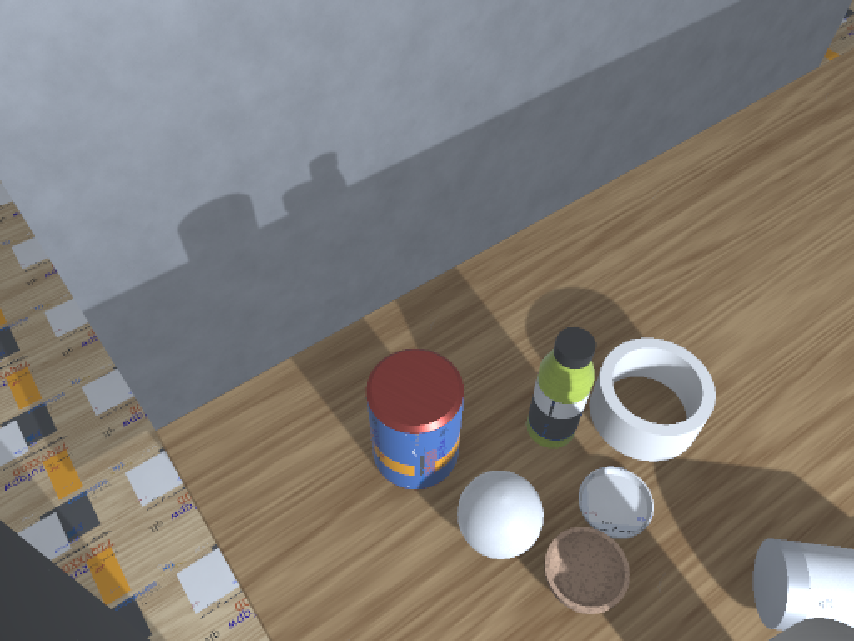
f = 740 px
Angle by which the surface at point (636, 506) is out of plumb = 90 deg
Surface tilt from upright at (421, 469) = 0 deg
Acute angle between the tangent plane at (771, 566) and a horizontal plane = 90 deg
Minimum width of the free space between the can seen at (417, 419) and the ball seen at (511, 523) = 2.6 centimetres
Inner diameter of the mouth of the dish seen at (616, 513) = 5.8 centimetres
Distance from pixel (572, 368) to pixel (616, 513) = 14.4 centimetres
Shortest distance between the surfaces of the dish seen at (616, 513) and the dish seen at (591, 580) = 0.7 centimetres
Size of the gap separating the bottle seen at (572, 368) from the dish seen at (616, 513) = 3.4 centimetres
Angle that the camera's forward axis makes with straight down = 36 deg
